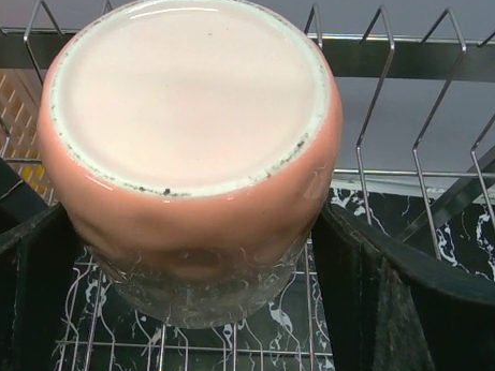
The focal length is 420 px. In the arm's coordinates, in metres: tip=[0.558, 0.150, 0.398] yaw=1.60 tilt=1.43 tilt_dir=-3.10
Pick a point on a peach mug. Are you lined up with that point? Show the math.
Peach mug: at (191, 123)
Where the gripper would land if it went straight down: (199, 210)
Gap right in the picture ≈ 0.002 m
Gap up in the picture ≈ -0.003 m
Picture right, in the arm's axes = (cos(yaw), sin(yaw)) = (cos(1.60), sin(1.60)) = (-0.029, 1.000)
Picture up, in the arm's axes = (-sin(yaw), cos(yaw)) = (-1.000, -0.029)
Move = gap right × picture right + gap up × picture up = 0.002 × (-0.029, 1.000) + (-0.003) × (-1.000, -0.029) = (0.003, 0.002) m
New position = tip + move = (0.558, 0.150) + (0.003, 0.002) = (0.561, 0.152) m
Length of the move = √(0.003² + 0.002²) = 0.004 m
Lined up (within 0.02 m)? 0.004 < 0.02, so yes
